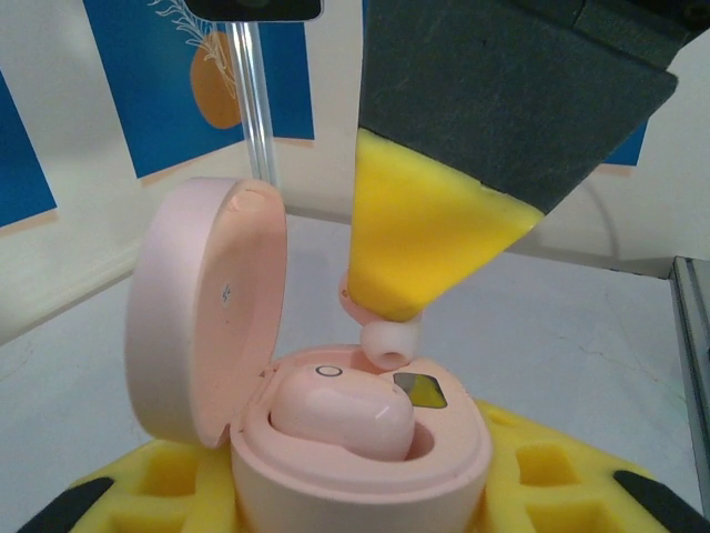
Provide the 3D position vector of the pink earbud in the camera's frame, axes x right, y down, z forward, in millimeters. (0, 20, 60)
